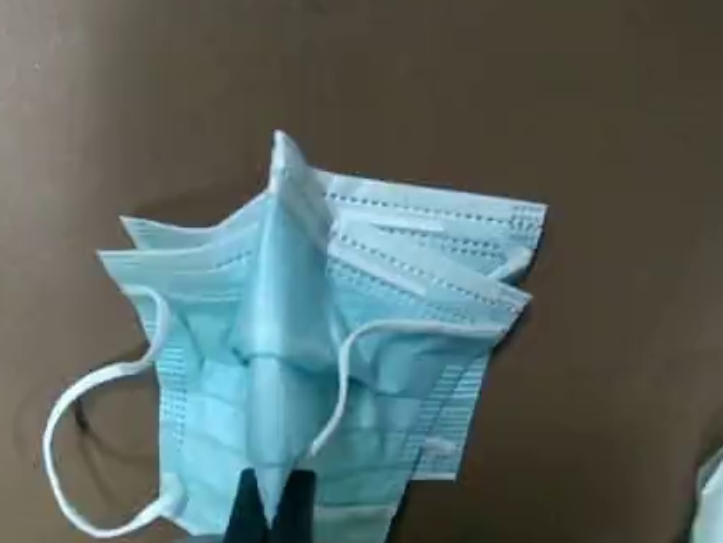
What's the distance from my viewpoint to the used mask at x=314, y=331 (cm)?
16.7cm
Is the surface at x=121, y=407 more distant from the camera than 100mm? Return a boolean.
true
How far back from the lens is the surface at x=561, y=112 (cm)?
17.0cm
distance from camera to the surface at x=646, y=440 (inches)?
8.3in
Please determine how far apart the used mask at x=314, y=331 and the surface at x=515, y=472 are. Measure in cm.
8.8cm
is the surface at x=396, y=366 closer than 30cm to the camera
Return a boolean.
true
